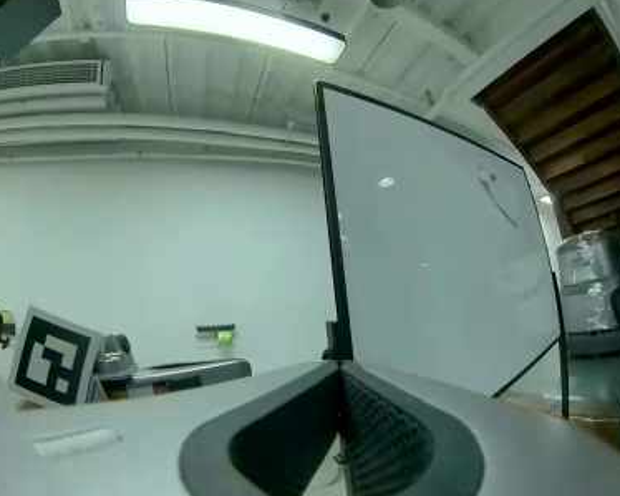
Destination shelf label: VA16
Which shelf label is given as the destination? The destination shelf label is VA16.
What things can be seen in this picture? Whiteboard, black-and-white marker, ceiling light, air vent, pipes, wooden slats, gripper fingers
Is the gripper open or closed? The gripper looks closed, with its fingers meeting at the tips.
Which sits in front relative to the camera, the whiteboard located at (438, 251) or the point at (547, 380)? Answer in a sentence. The whiteboard located at (438, 251) is closer.
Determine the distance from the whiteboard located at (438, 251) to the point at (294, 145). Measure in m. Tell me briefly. ~1.90 meters
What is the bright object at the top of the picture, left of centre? A long ceiling light
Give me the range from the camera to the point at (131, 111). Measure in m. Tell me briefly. Estimated at 1.87 meters.
